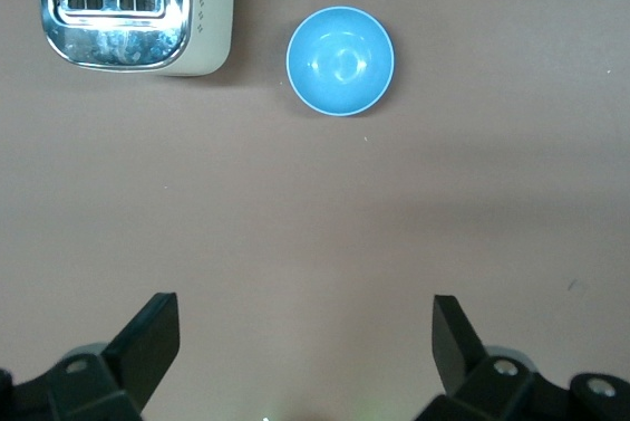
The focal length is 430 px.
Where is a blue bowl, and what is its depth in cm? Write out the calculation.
Location: (340, 53)
Endpoints: (340, 7), (340, 115)
Span in pixels = 115 - 7 = 108 px
Actual span ~ 13.7 cm
Distance = focal length * actual span / span in pixels = 430 * 13.7 / 108 = 54.5 cm
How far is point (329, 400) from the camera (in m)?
0.67
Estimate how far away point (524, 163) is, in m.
0.60
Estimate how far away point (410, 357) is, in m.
0.65
